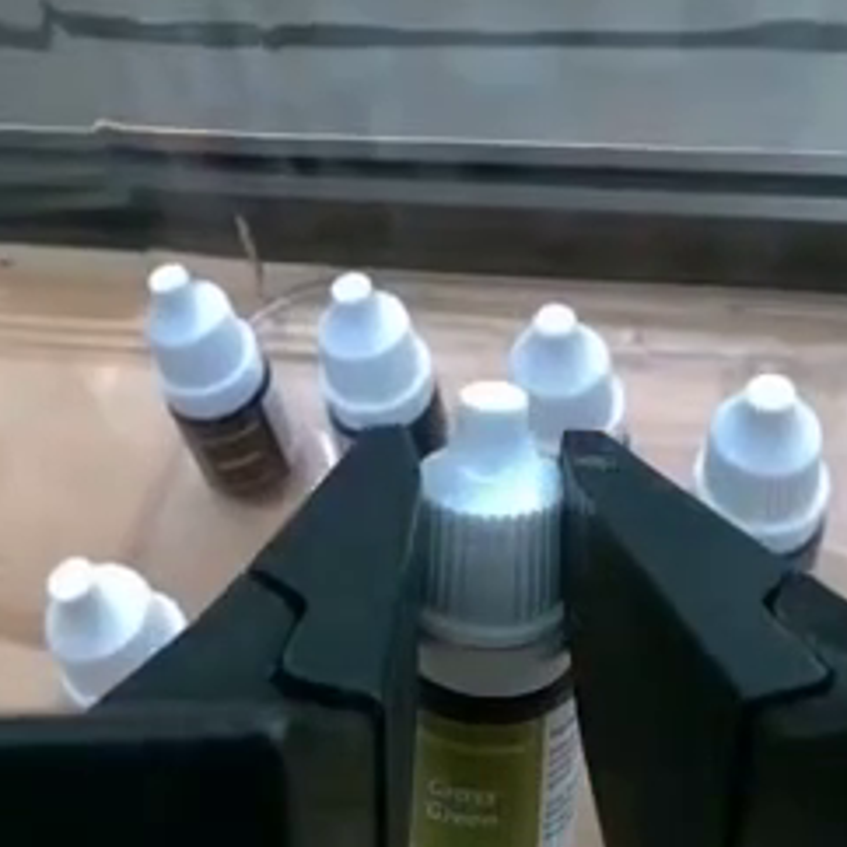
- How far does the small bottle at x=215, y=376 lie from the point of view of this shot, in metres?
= 0.184
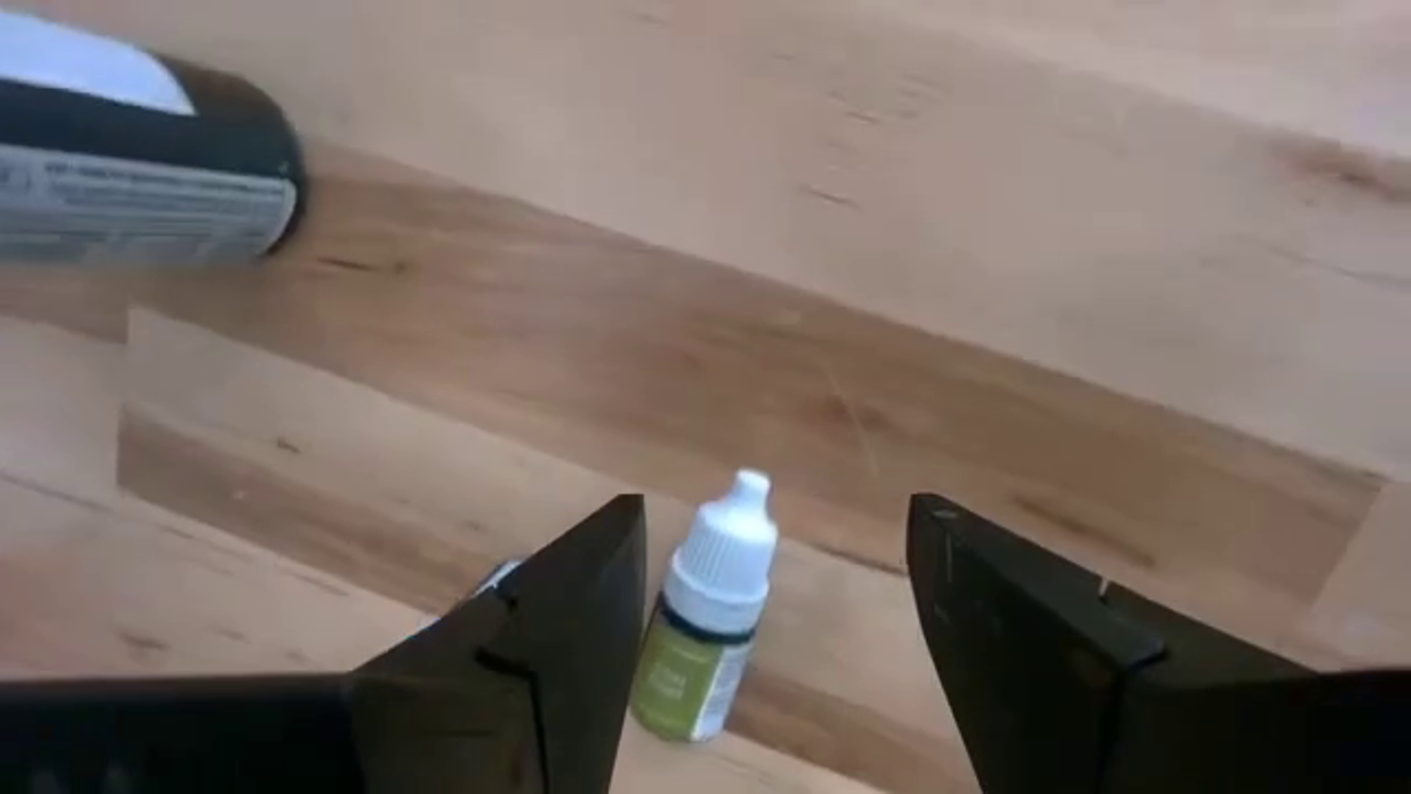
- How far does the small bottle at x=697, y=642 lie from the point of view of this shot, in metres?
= 0.120
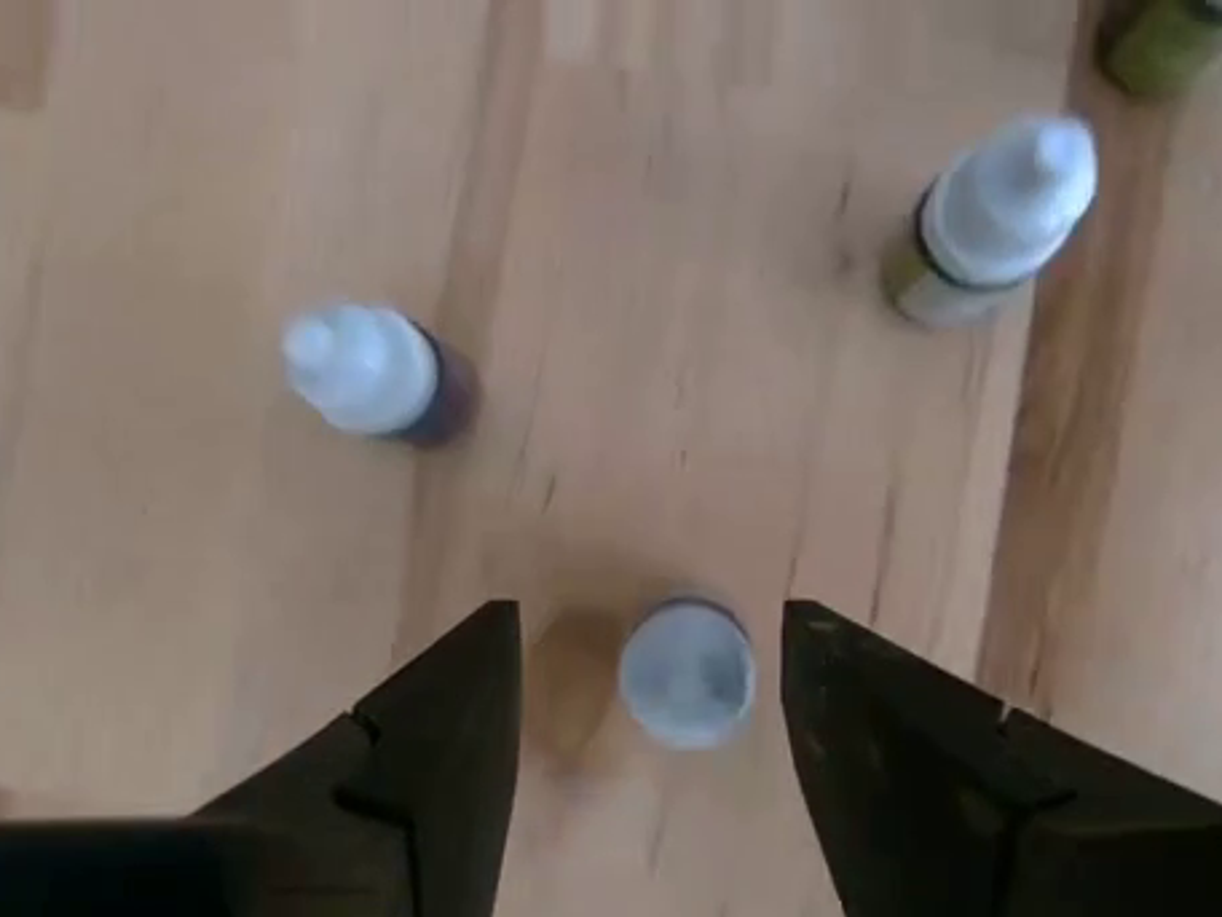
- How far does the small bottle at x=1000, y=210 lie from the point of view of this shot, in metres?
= 0.103
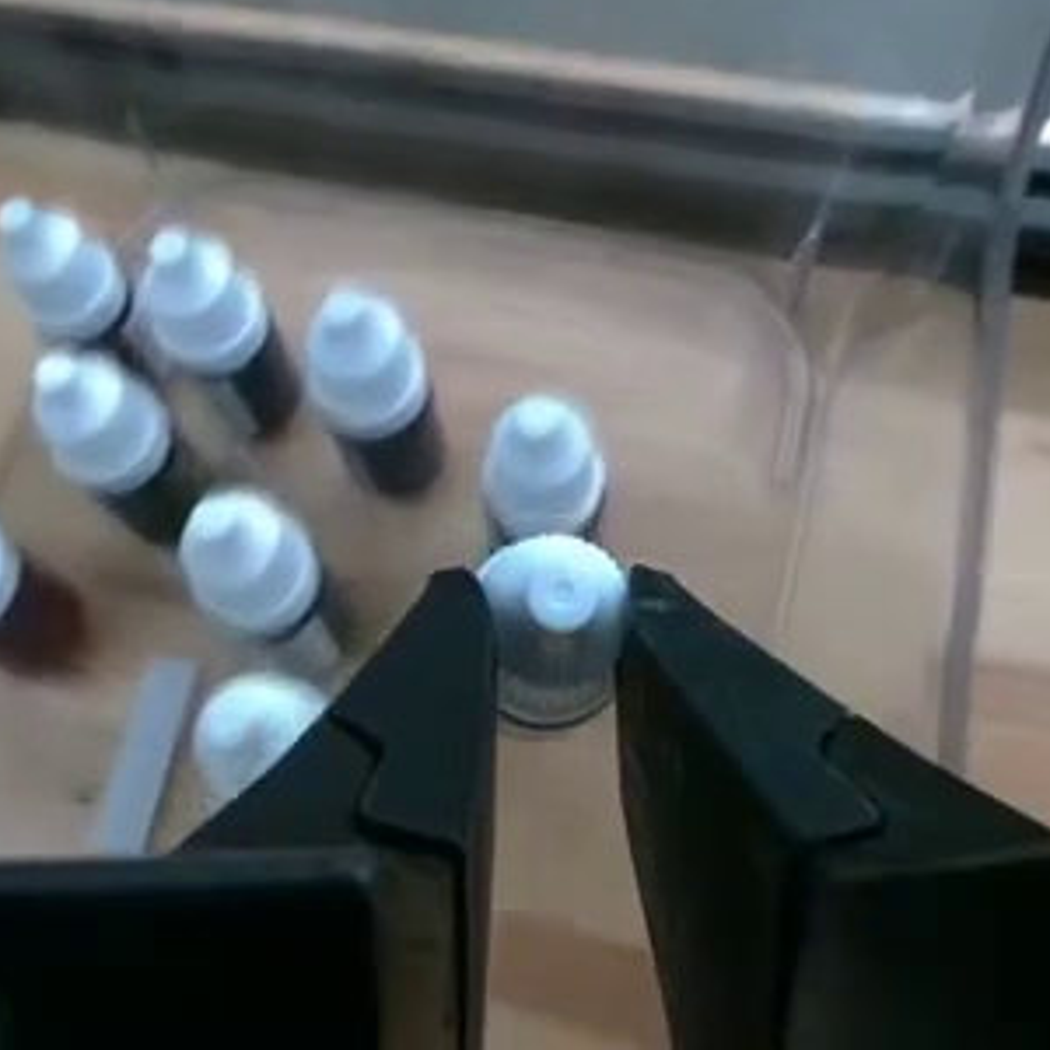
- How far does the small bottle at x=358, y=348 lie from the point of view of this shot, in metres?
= 0.169
